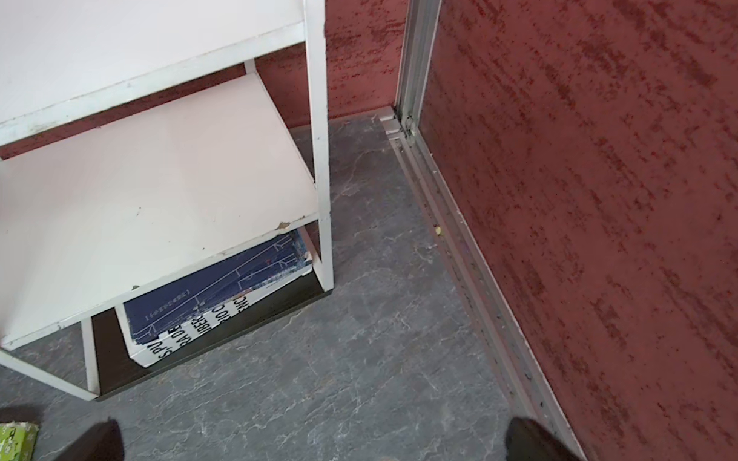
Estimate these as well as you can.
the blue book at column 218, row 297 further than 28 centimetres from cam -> Yes
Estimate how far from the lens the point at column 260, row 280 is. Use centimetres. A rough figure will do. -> Estimated at 44 centimetres.
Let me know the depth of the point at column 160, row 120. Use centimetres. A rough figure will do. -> 40 centimetres, roughly.
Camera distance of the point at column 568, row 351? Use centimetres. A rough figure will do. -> It's 48 centimetres away.
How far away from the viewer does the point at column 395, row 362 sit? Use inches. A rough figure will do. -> Approximately 19 inches.
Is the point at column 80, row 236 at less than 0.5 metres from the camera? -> Yes
